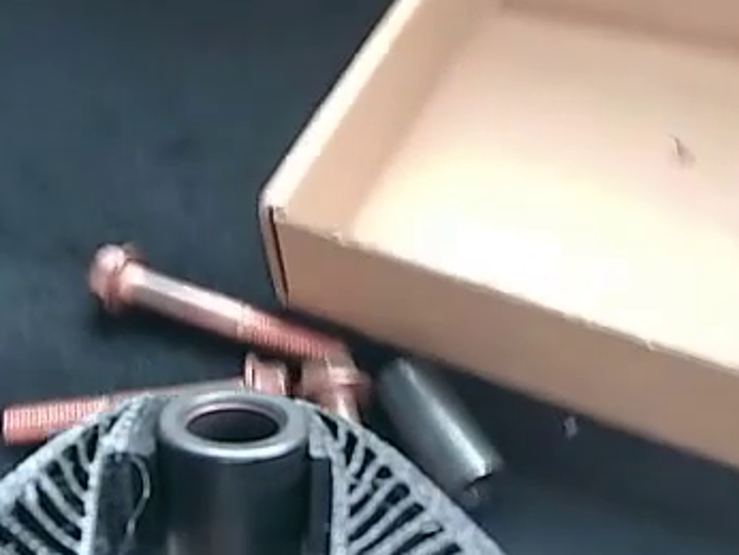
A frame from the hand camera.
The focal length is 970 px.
Q1. Measure how far the surface at <52, 229> and the surface at <223, 82> are from each other.
A1. 3.1 inches

Q2. Does the surface at <665, 97> sit beyond the 5.6 inches mark from the camera?
A2. yes

Q3. Distance between the surface at <686, 56> and the surface at <502, 139> please
A3. 2.6 inches

Q4. Give me the depth of the surface at <77, 265>.
A4. 11.1 inches

